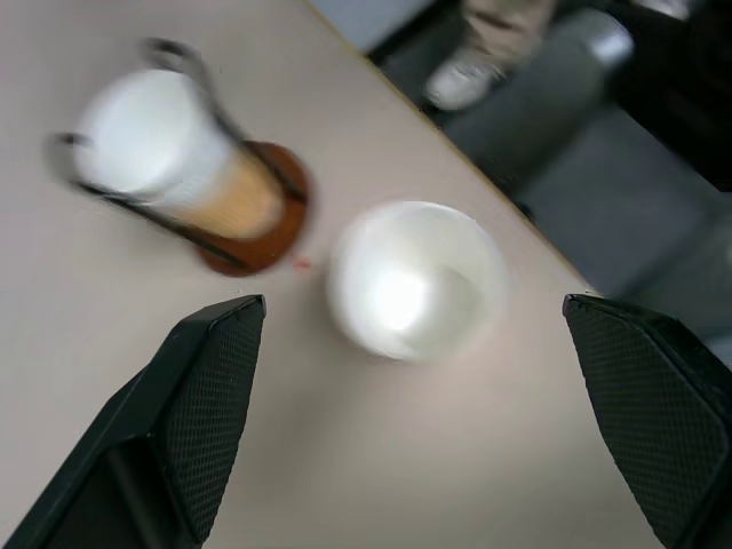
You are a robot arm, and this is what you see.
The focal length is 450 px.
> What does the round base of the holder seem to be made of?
It looks like brown wood.
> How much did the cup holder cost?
The photo can't show what the holder cost, so I can't tell.
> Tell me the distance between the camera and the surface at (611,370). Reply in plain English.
Approximately 8.5 centimetres.
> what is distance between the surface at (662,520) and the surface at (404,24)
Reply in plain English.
Straight line: 116.0 centimetres.
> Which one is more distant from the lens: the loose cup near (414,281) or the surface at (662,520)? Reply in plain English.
That would be the loose cup near (414,281).
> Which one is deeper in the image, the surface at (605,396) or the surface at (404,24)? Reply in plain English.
the surface at (404,24)
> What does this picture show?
A blurry view from a gripper shows a white cup on a pale tabletop between two dark fingers, with a holder containing more cups nearby and someone's foot visible beyond the table edge.
